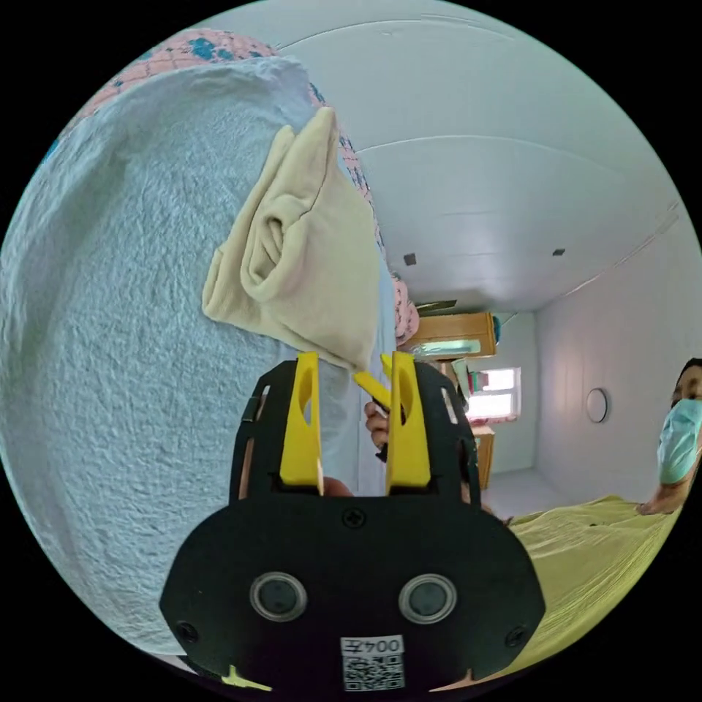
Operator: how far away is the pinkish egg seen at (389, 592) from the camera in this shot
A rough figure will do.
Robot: Not in this picture.
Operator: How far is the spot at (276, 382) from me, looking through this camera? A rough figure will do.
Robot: 0.1 metres.
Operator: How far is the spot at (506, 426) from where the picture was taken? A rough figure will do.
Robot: 3.3 metres.
